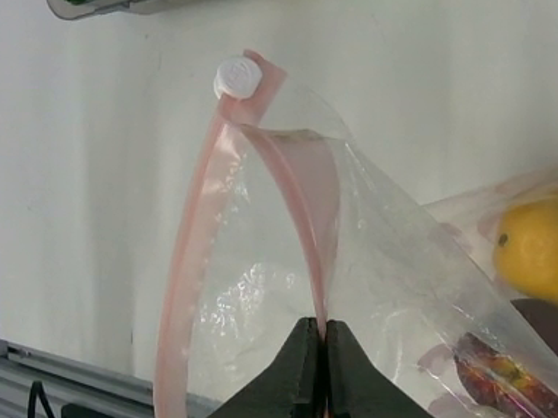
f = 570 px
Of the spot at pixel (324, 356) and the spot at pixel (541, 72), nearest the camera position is the spot at pixel (324, 356).
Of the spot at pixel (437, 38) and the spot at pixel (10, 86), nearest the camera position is the spot at pixel (437, 38).
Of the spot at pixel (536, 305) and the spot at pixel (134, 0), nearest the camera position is the spot at pixel (536, 305).
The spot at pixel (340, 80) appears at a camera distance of 43.5 centimetres.
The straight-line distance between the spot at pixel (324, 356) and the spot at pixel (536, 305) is 20.7 centimetres.
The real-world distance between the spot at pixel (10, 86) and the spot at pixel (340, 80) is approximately 47.3 centimetres.
